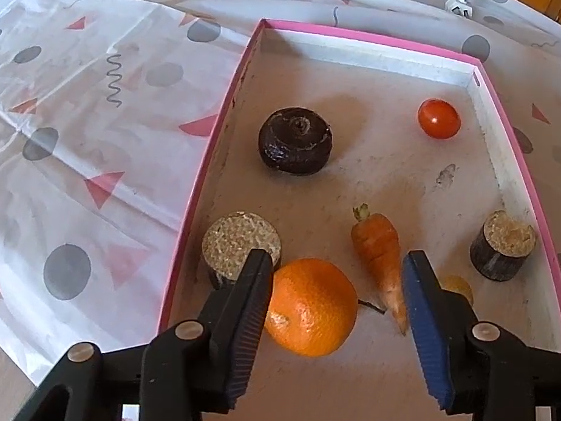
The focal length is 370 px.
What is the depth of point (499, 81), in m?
0.341
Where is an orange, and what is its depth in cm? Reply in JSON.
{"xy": [312, 309], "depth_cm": 13.5}
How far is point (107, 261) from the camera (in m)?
0.161
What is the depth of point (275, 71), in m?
0.278
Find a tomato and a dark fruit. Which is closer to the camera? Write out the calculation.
Tomato: pixel (437, 117), depth ≈ 24.7 cm
Dark fruit: pixel (295, 136), depth ≈ 20.7 cm
Depths: 20.7 < 24.7
Closer: dark fruit
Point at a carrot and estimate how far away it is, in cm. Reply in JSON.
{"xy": [373, 235], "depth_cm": 18.0}
